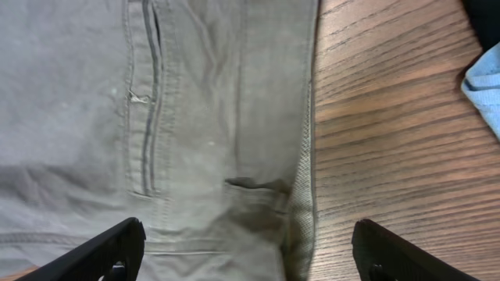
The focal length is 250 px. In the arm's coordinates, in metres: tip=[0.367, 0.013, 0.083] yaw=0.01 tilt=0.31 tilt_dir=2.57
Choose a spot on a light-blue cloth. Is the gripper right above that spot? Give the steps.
Light-blue cloth: pixel (481, 81)
Spot straight below the gripper: (281, 157)
Offset right in the picture ≈ 0.101 m
Offset up in the picture ≈ 0.054 m
Picture right, in the arm's axes = (cos(yaw), sin(yaw)) = (cos(0.01), sin(0.01)) = (1.000, 0.010)
Picture up, in the arm's axes = (-sin(yaw), cos(yaw)) = (-0.010, 1.000)
Move = offset right × picture right + offset up × picture up = 0.101 × (1.000, 0.010) + 0.054 × (-0.010, 1.000) = (0.100, 0.055) m
New position = tip + move = (0.367, 0.013) + (0.100, 0.055) = (0.467, 0.068) m
Length of the move = √(0.100² + 0.055²) = 0.114 m
Lined up (within 0.02 m)? 0.114 ≥ 0.02, so no
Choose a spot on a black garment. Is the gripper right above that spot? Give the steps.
Black garment: pixel (488, 20)
Spot straight below the gripper: (281, 157)
Offset right in the picture ≈ 0.099 m
Offset up in the picture ≈ 0.083 m
Picture right, in the arm's axes = (cos(yaw), sin(yaw)) = (cos(0.01), sin(0.01)) = (1.000, 0.010)
Picture up, in the arm's axes = (-sin(yaw), cos(yaw)) = (-0.010, 1.000)
Move = offset right × picture right + offset up × picture up = 0.099 × (1.000, 0.010) + 0.083 × (-0.010, 1.000) = (0.098, 0.084) m
New position = tip + move = (0.367, 0.013) + (0.098, 0.084) = (0.465, 0.097) m
Length of the move = √(0.098² + 0.084²) = 0.129 m
Lined up (within 0.02 m)? 0.129 ≥ 0.02, so no
